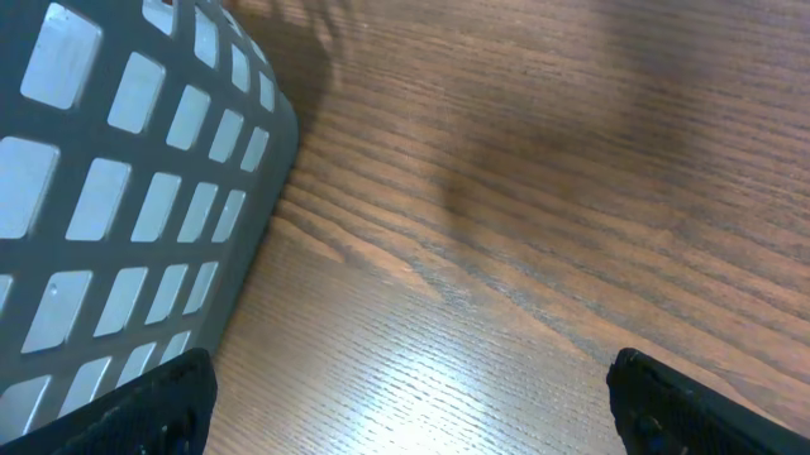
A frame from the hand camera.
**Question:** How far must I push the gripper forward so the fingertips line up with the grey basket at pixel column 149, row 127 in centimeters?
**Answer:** That'd be 5.3 cm.

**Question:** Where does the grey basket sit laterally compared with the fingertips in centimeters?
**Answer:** For the grey basket: 7.7 cm left.

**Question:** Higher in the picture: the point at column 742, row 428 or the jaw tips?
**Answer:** In the picture, the jaw tips appear higher than the point at column 742, row 428.

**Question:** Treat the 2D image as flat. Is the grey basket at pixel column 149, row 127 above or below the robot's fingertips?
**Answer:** In the 2D image, the grey basket at pixel column 149, row 127 is above the robot's fingertips.

